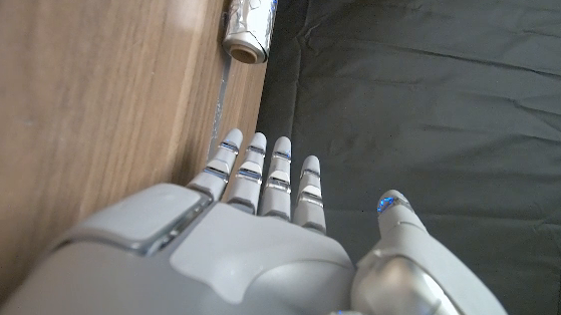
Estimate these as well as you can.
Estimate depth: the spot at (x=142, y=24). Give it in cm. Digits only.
12.7
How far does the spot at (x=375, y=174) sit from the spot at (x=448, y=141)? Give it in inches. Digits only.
7.9
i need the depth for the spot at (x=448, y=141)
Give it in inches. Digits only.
20.3
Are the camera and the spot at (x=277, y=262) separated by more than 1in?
yes
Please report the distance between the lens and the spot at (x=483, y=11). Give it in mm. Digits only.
553
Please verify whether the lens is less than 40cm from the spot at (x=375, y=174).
no
